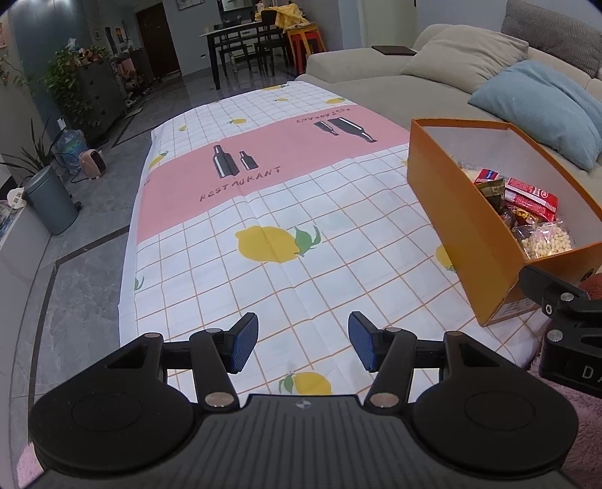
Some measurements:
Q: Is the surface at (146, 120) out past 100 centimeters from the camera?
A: yep
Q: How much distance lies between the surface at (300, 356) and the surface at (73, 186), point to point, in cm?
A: 246.4 centimeters
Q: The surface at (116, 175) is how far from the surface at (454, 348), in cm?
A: 211.3 centimeters
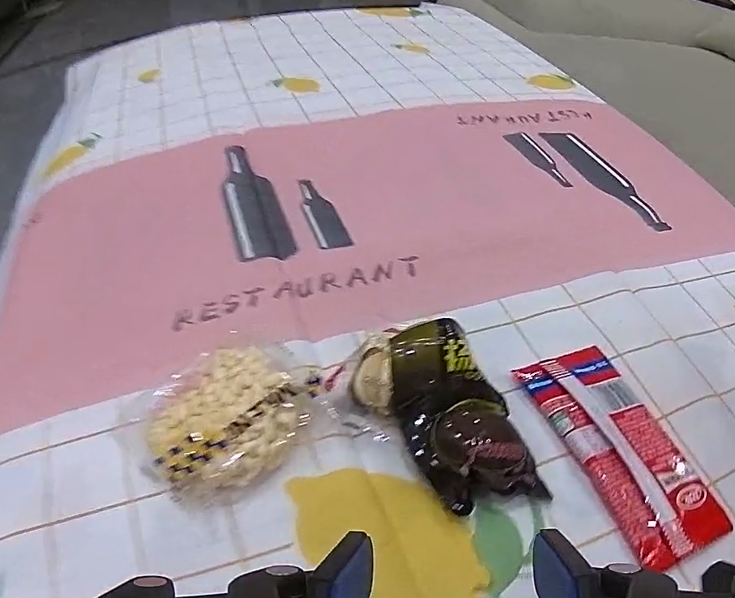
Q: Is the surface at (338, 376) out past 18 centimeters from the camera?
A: yep
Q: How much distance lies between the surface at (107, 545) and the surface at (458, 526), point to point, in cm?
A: 16.9 centimeters
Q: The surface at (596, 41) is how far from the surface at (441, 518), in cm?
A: 85.0 centimeters
